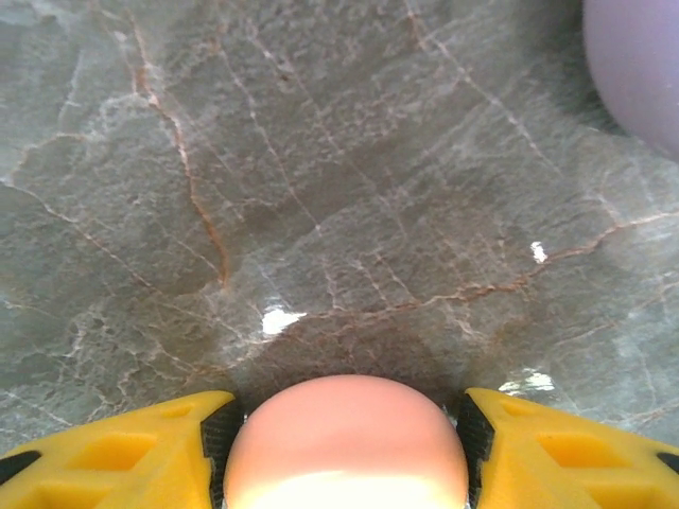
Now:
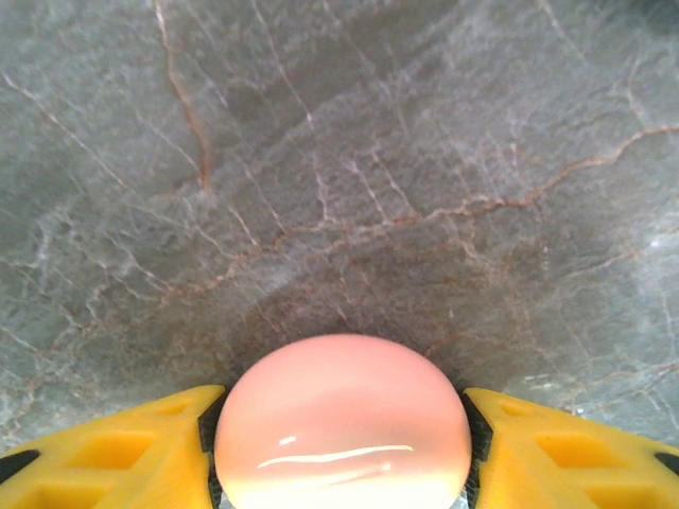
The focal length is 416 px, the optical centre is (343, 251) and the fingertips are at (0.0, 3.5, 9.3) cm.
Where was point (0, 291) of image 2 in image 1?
[38, 377]
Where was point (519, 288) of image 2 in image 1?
[511, 356]
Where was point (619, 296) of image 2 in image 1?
[602, 358]
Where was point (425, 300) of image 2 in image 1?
[427, 369]
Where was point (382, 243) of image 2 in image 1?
[386, 325]
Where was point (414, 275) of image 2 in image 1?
[416, 349]
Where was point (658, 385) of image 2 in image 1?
[642, 430]
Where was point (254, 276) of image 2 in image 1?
[270, 356]
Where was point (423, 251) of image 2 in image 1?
[423, 330]
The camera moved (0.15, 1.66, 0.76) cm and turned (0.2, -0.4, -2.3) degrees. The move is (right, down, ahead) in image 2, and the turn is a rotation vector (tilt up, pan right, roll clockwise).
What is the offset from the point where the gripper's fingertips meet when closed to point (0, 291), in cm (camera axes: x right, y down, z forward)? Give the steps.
Match in image 1: (38, 377)
Lens distortion: small
With the camera's turn undone = (38, 377) rotated by (-0.2, 0.4, 2.3) degrees = (37, 366)
Shift in y = 366 - 291 = 75 px
Pixels from centre = 366 - 251 = 115 px
Depth = (focal length · move down - pixels from centre · move ahead) / shift = (416 · 1.66 - 115 · 0.76) / 75 = (690.56 - 87.4) / 75 = 603.16 / 75 = 8.0 cm
Right of the camera = (x - centre x) · depth / focal length = (0 - 343) · 8.0 / 416 = -6.6 cm
Down from the camera = (y - centre y) · depth / focal length = (291 - 251) · 8.0 / 416 = 0.8 cm
From the fingertips = (right, down, depth) - fingertips = (-6.6, 0.8, 8.0) - (0.0, 3.5, 9.3) = (-6.6, -2.7, -1.3) cm
Would closing now pinch that exact spot? no
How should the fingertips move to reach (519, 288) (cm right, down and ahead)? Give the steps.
Match in image 1: (511, 356)
Lens distortion: small
With the camera's turn undone = (511, 356) rotated by (-0.2, 0.4, 2.3) degrees = (510, 365)
Shift in y = 365 - 288 = 77 px
Pixels from centre = 365 - 251 = 114 px
Depth = (focal length · move down - pixels from centre · move ahead) / shift = (416 · 1.66 - 114 · 0.76) / 77 = (690.56 - 86.64) / 77 = 603.92 / 77 = 7.8 cm
Right of the camera = (x - centre x) · depth / focal length = (519 - 343) · 7.8 / 416 = 3.3 cm
Down from the camera = (y - centre y) · depth / focal length = (288 - 251) · 7.8 / 416 = 0.7 cm
From the fingertips = (right, down, depth) - fingertips = (3.3, 0.7, 7.8) - (0.0, 3.5, 9.3) = (3.3, -2.8, -1.5) cm
Would closing now pinch that exact spot? no
